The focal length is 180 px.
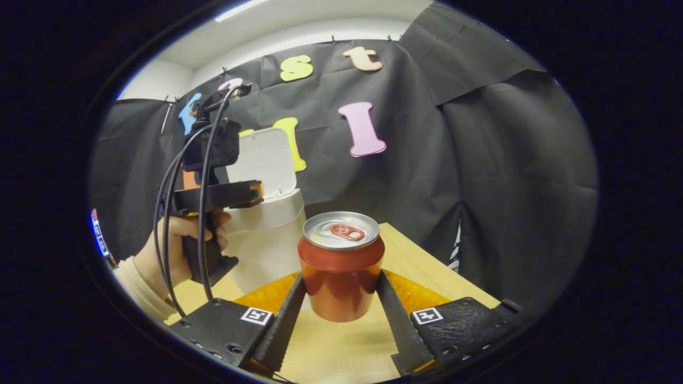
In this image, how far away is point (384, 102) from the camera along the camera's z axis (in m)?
0.69

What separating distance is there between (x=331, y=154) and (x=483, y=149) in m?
0.68

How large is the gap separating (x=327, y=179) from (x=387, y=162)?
291mm

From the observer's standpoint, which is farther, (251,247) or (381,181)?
(381,181)

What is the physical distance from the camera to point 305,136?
0.74 meters

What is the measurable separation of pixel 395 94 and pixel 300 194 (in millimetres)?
775

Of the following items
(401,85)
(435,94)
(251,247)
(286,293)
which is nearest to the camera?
(286,293)

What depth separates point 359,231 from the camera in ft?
0.36

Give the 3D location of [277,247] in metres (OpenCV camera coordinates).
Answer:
(-0.111, 0.094, 0.261)

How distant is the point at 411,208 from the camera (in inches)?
30.93

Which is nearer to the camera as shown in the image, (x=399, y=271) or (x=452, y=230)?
(x=399, y=271)

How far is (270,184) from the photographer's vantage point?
1.366ft

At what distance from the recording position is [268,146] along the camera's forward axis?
0.40 metres

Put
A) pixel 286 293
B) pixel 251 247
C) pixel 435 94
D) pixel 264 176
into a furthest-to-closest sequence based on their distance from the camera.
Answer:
1. pixel 435 94
2. pixel 264 176
3. pixel 251 247
4. pixel 286 293

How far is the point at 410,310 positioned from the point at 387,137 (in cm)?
78.0

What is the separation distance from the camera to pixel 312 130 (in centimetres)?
73.5

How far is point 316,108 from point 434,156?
24.81 inches

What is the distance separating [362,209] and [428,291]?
2.319ft

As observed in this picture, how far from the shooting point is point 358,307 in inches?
4.46

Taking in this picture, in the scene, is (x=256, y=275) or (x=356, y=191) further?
(x=356, y=191)

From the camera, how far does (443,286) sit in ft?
0.96

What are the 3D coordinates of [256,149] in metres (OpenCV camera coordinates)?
(-0.228, -0.148, 0.392)

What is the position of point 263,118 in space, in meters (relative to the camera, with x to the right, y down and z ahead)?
(-0.407, -0.465, 0.715)
